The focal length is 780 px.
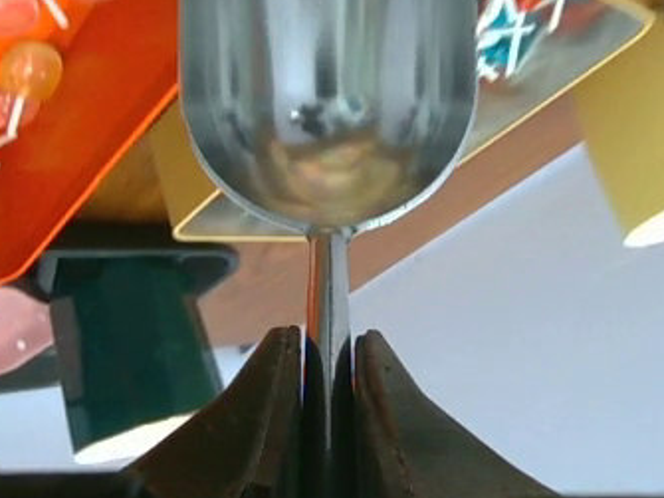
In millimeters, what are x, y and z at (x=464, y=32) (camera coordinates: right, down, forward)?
(21, -35, 125)

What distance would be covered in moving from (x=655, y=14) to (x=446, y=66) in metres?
0.317

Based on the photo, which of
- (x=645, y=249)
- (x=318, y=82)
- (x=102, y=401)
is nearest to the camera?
(x=318, y=82)

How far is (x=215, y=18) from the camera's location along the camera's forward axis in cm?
11.7

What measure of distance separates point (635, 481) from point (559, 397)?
0.075 m

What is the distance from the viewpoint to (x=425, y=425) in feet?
0.303

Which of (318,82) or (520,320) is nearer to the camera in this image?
(318,82)

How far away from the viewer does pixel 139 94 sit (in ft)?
0.778

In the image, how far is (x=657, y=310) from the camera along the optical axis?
0.516m

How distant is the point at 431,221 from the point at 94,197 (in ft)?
0.938

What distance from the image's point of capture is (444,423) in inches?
3.70

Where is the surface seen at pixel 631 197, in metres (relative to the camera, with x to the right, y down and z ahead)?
(0.146, -0.025, 0.379)

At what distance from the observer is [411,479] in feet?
0.247

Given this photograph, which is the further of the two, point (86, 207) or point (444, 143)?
point (86, 207)

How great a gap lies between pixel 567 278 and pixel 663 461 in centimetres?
13.7

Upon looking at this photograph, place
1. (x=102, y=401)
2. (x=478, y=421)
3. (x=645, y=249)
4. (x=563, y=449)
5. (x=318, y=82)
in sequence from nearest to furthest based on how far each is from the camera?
(x=318, y=82) < (x=102, y=401) < (x=645, y=249) < (x=563, y=449) < (x=478, y=421)

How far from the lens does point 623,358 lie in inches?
21.01

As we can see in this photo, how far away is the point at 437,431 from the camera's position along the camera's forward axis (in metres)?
0.091

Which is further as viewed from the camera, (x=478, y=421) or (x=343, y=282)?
(x=478, y=421)

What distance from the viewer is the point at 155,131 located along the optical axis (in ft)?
1.138

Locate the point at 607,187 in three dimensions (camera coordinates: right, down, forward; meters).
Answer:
(0.141, -0.031, 0.396)

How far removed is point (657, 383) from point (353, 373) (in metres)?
0.460

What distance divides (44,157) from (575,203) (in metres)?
0.390
